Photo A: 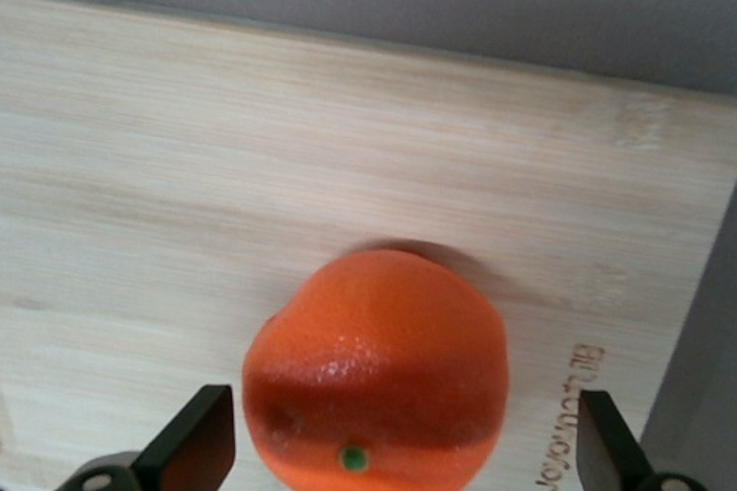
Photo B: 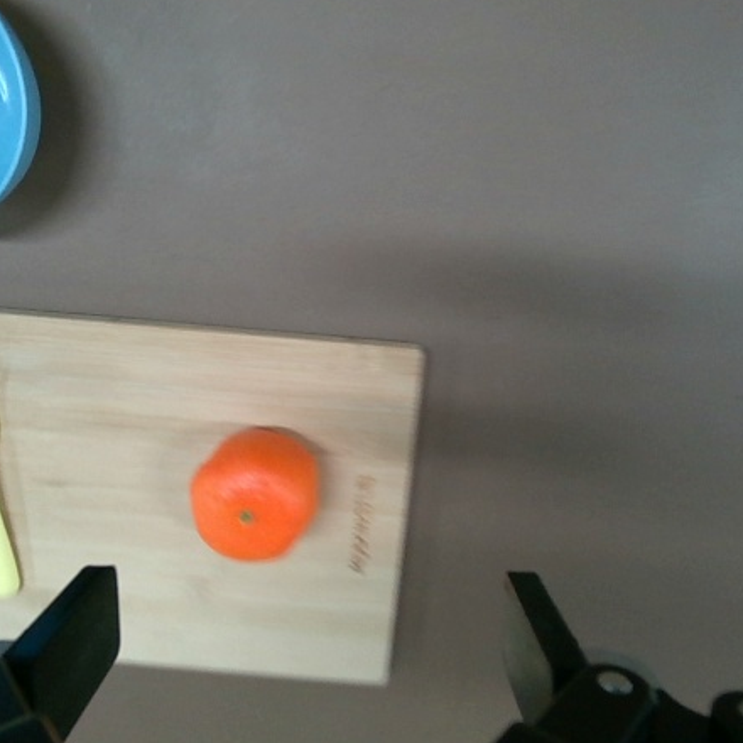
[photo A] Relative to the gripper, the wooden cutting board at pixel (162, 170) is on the left.
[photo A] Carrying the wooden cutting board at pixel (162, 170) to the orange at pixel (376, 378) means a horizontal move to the right in the frame.
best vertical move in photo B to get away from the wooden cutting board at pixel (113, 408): down
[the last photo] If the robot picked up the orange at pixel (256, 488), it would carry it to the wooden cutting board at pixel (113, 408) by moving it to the left in the frame.
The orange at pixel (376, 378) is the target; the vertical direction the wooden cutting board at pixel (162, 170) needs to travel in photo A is down.
